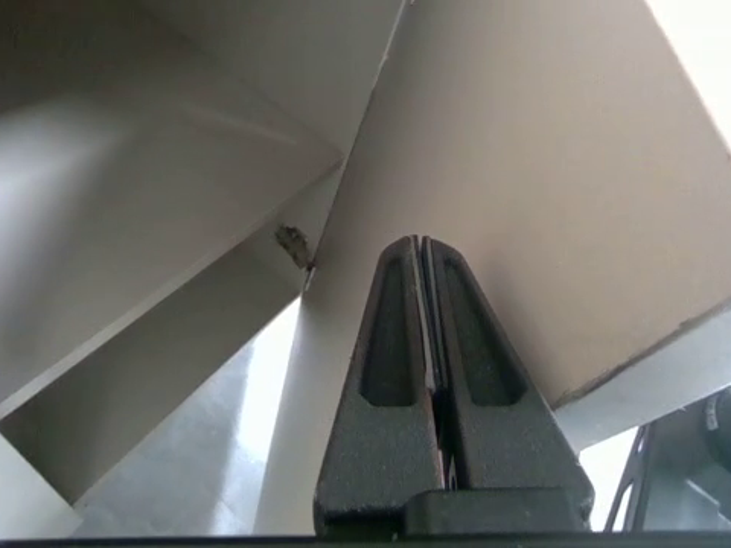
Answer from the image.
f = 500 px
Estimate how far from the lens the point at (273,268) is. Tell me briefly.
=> The camera is 71.0 cm from the point at (273,268).
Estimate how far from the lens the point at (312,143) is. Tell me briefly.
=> The camera is 51.4 cm from the point at (312,143).
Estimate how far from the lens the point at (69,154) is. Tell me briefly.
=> The camera is 41.7 cm from the point at (69,154).
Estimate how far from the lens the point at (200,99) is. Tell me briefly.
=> The camera is 49.5 cm from the point at (200,99).
